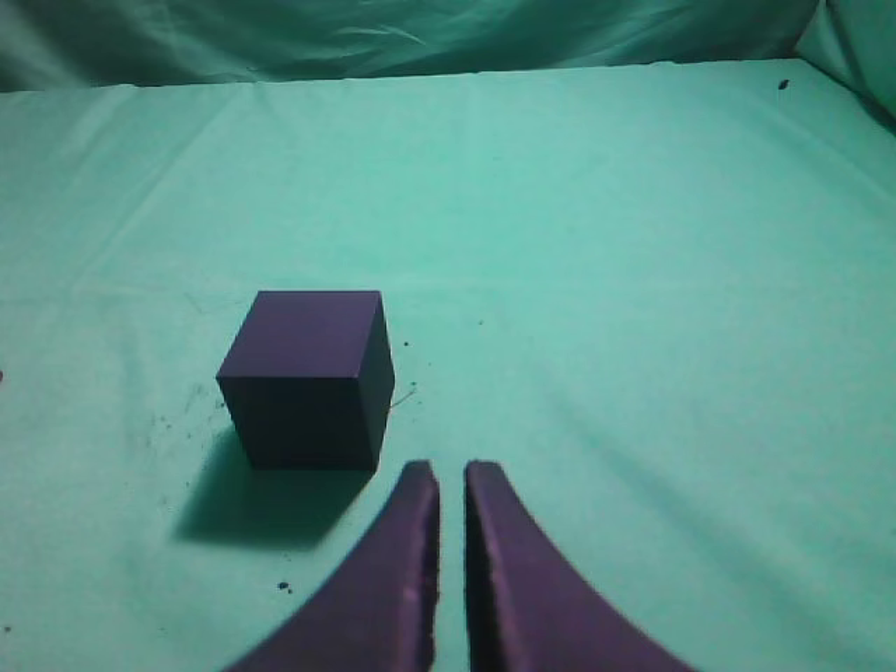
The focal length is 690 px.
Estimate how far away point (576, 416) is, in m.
0.306
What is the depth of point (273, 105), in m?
0.650
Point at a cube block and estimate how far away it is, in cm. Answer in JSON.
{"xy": [307, 377], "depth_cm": 25.8}
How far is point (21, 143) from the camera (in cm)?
63.0
